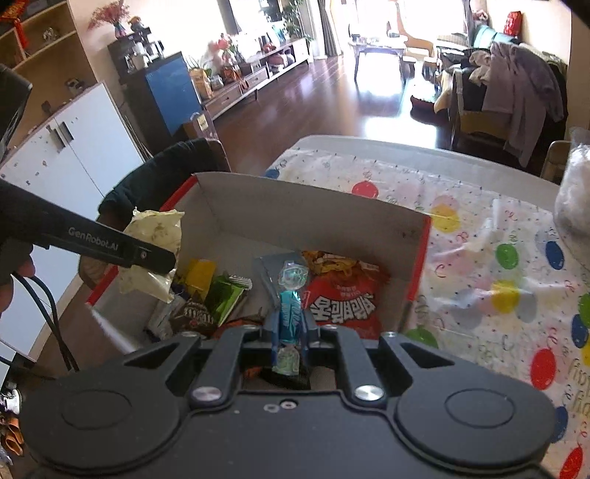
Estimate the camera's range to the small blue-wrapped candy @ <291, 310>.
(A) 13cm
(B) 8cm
(A)
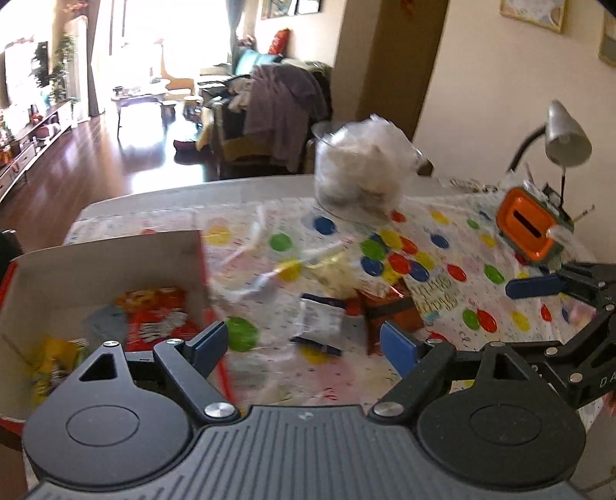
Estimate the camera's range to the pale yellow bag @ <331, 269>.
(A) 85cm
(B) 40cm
(B)
